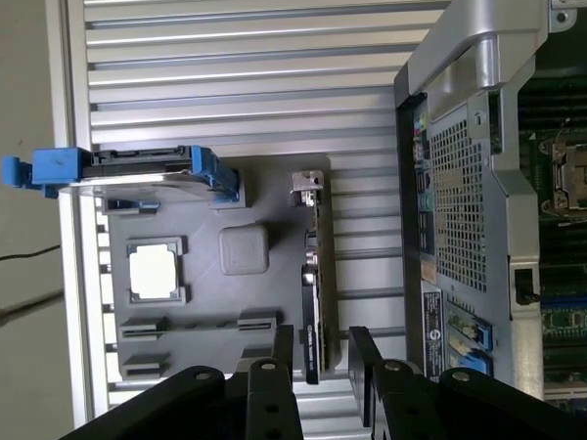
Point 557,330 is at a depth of 35.7 cm.
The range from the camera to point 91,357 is 38.3 cm.
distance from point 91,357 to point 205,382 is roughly 34.5 cm
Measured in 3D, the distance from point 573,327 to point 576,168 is 14.8 cm.
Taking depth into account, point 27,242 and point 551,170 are 140.6 cm apart.
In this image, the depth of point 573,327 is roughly 35.7 cm.
